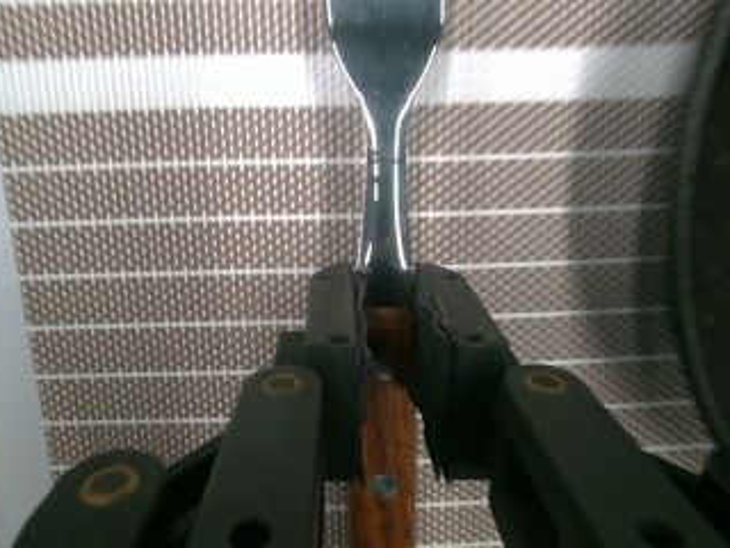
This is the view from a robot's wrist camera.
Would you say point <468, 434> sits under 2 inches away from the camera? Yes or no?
no
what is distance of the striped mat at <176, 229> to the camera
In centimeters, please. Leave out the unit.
11.5
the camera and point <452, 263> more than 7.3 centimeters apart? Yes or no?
yes
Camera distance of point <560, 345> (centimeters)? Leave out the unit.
12.8
